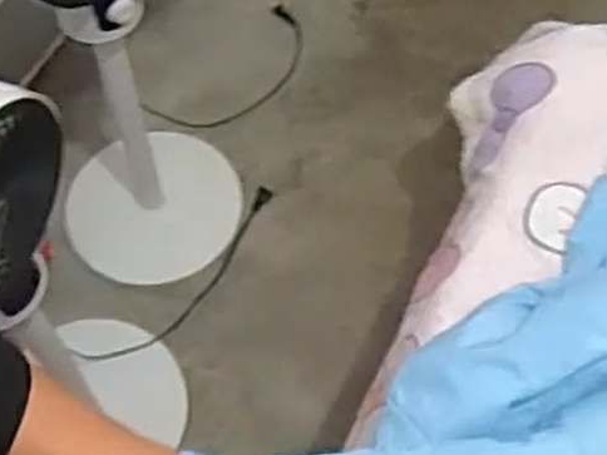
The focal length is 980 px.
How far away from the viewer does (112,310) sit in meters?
1.591

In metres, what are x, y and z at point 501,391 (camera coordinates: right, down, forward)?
(0.176, 0.145, 0.884)

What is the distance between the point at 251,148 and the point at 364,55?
11.94 inches

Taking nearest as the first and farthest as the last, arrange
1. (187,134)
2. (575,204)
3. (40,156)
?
(40,156) < (575,204) < (187,134)

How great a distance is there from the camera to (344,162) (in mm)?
1725

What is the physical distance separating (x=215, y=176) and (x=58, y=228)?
0.278 m

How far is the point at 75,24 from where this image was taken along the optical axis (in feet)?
3.847

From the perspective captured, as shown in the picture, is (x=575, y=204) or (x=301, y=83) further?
(x=301, y=83)

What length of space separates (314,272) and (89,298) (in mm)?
365

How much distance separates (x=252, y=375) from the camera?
154.2 centimetres

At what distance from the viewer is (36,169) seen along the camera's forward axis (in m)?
0.874

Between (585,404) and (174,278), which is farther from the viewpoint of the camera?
(174,278)

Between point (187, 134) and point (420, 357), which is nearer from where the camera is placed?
point (420, 357)

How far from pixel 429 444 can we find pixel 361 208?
834 millimetres

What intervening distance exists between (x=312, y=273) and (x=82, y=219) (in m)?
0.402

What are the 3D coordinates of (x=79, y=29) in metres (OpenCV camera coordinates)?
(-0.271, -0.240, 1.177)

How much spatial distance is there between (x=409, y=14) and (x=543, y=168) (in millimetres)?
914

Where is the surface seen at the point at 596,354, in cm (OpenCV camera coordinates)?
(26.3, 11.3, 89.1)

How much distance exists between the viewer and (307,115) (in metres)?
1.767

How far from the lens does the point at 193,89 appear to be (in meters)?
1.779

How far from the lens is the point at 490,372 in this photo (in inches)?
35.07

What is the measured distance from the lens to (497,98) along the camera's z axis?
1231 mm

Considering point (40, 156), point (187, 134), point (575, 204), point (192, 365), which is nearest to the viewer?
point (40, 156)
